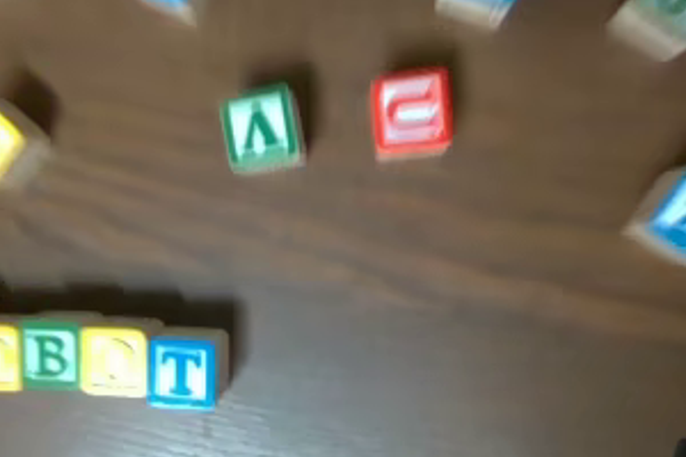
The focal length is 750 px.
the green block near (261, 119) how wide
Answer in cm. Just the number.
3.2
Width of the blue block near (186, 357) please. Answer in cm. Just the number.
3.3
